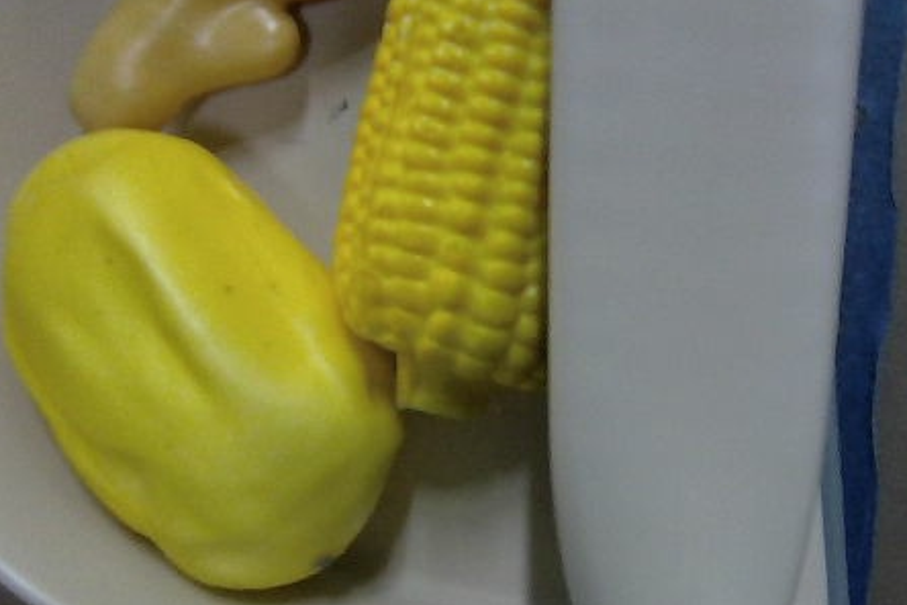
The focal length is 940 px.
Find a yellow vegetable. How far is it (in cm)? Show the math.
Pixel: (199, 377)
Endpoints: (24, 184), (355, 535)
Span in pixels = sqrt((355 - 24)^2 + (535 - 184)^2) = 482 px
Real span ≈ 8.5 cm
Distance = focal length * real span / span in pixels = 940 * 8.5 / 482 = 16.6 cm
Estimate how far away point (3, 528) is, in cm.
16.5
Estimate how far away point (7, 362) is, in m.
0.183
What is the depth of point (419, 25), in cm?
15.1
